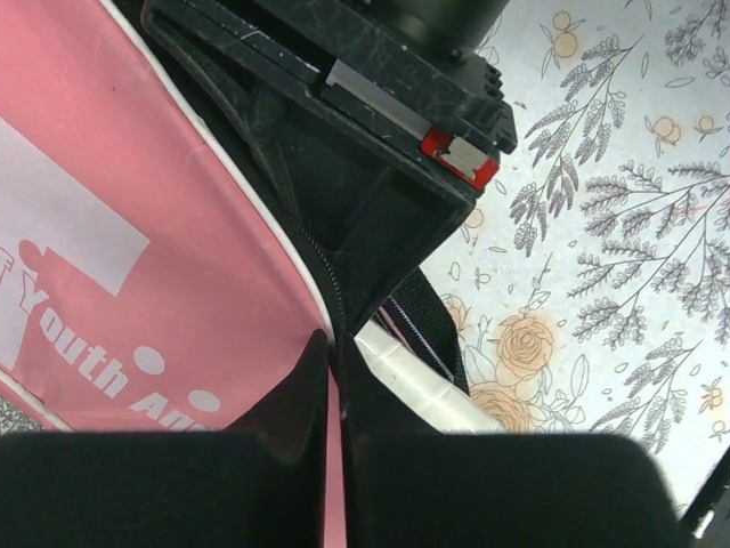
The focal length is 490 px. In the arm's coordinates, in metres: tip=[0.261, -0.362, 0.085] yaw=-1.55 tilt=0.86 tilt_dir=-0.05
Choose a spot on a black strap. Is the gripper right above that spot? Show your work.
Black strap: at (413, 314)
Where the gripper would land: (326, 317)
Error right in the image: about 0.035 m
Error up in the image: about 0.003 m
Image right, in the arm's axes = (cos(yaw), sin(yaw)) = (cos(-1.55), sin(-1.55)) = (0.021, -1.000)
Image up, in the arm's axes = (-sin(yaw), cos(yaw)) = (1.000, 0.021)
Move = error right * image right + error up * image up = 0.035 * (0.021, -1.000) + 0.003 * (1.000, 0.021) = (0.004, -0.035) m
Target = tip + move = (0.261, -0.362) + (0.004, -0.035) = (0.265, -0.397) m
Distance to move = sqrt(0.004^2 + (-0.035)^2) = 0.035 m
Lined up (within 0.02 m)? 0.035 >= 0.02, so no
